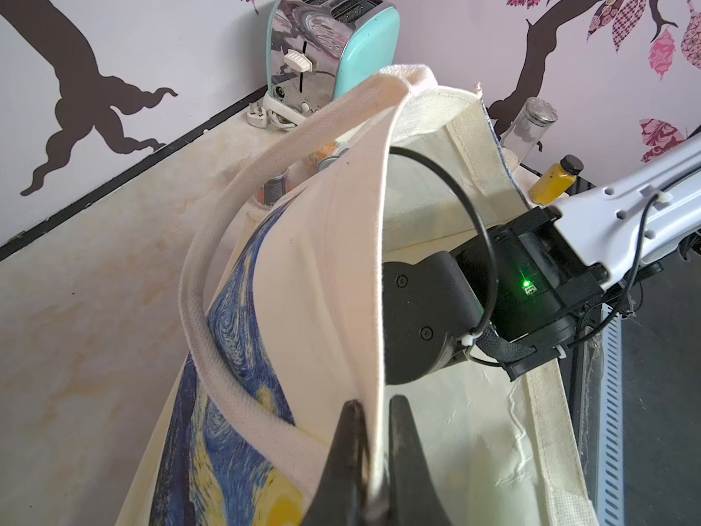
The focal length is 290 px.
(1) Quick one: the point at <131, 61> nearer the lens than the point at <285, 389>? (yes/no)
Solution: No.
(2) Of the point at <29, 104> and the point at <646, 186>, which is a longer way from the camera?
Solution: The point at <29, 104>.
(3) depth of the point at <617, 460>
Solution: 15.6 inches.
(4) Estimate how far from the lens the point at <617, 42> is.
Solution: 20.3 inches.
